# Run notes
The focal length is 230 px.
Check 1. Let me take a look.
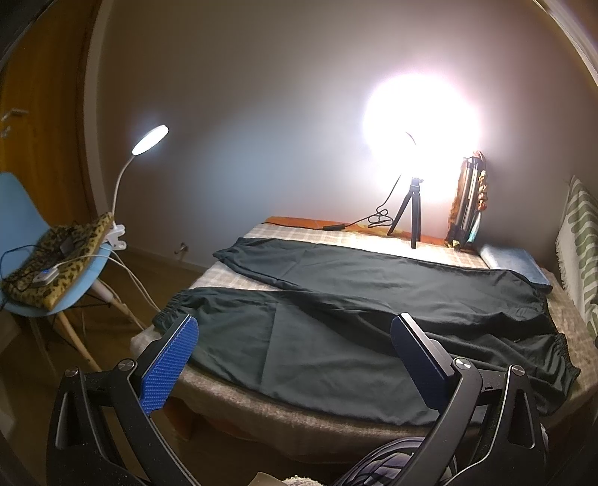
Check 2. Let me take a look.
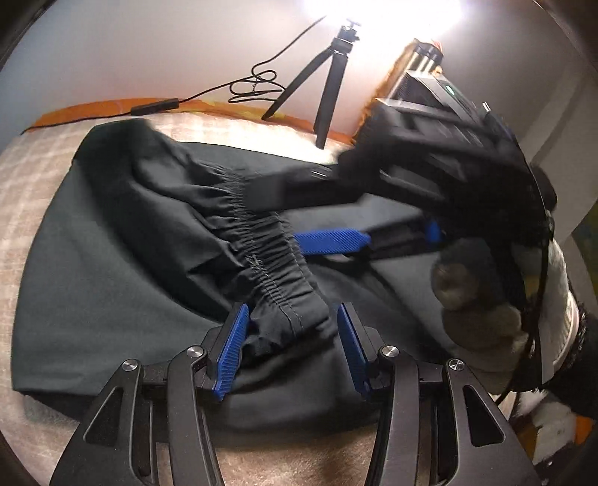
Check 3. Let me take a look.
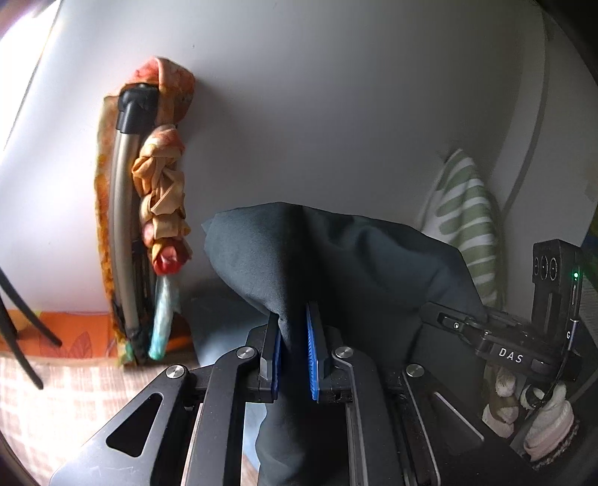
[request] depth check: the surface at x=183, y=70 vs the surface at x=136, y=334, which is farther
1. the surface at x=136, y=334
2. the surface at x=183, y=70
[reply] 1. the surface at x=136, y=334
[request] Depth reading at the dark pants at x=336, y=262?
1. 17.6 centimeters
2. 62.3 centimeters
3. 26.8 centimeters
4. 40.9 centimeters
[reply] 1. 17.6 centimeters
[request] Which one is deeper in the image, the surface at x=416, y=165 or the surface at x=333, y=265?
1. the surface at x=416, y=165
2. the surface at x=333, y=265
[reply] 1. the surface at x=416, y=165
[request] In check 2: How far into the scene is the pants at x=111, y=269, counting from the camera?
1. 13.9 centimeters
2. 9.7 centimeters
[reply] 2. 9.7 centimeters
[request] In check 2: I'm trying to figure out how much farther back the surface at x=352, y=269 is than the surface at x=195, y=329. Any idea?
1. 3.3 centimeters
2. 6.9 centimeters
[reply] 2. 6.9 centimeters
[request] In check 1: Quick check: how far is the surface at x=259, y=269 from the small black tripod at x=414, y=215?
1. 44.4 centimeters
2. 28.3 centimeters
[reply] 1. 44.4 centimeters
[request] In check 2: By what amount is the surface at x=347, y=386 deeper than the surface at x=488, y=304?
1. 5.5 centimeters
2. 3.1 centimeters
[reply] 2. 3.1 centimeters
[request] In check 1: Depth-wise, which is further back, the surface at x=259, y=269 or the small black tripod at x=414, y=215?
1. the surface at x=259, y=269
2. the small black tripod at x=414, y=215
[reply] 2. the small black tripod at x=414, y=215
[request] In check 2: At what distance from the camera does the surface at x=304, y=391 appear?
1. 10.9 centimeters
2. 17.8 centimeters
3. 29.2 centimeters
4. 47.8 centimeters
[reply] 1. 10.9 centimeters
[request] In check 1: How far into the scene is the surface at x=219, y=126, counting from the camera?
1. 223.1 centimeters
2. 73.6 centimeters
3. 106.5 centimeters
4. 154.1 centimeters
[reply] 2. 73.6 centimeters
